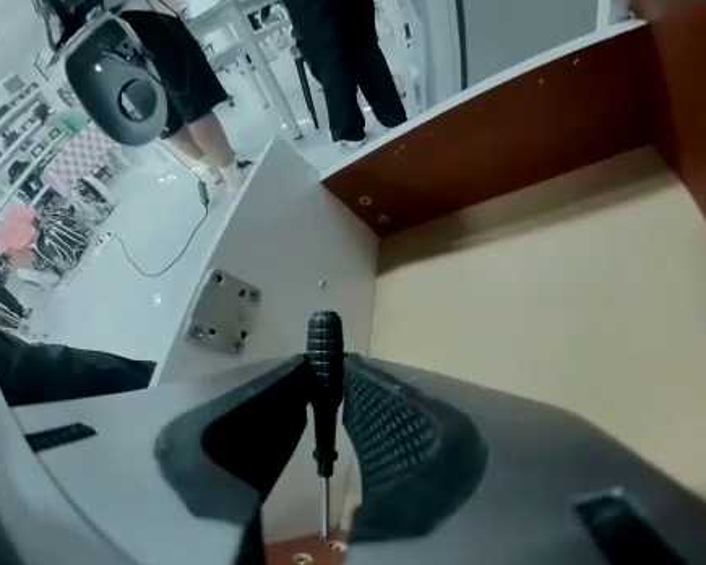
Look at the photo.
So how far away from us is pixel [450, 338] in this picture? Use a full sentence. Seen from the camera, pixel [450, 338] lies at a depth of 18.5 cm.
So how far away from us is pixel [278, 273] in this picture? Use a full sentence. Seen from the camera, pixel [278, 273] lies at a depth of 15.9 cm.
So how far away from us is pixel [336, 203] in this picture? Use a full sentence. Seen from the camera, pixel [336, 203] lies at a depth of 22.0 cm.
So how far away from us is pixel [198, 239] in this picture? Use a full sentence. Seen from the camera, pixel [198, 239] lies at a depth of 99.7 cm.
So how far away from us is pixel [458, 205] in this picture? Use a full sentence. Seen from the camera, pixel [458, 205] lies at a depth of 21.1 cm.
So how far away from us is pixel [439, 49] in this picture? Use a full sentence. Seen from the camera, pixel [439, 49] lies at a depth of 32.6 cm.
